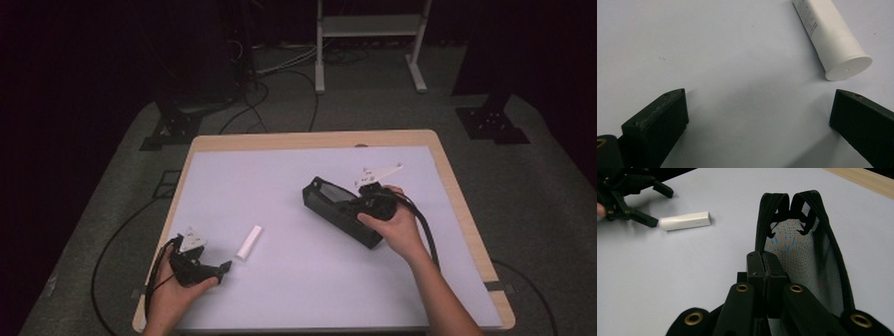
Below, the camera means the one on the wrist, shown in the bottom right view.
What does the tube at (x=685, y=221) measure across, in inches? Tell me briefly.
Close to 1 inch.

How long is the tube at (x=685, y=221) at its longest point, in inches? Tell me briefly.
Estimated 4 inches.

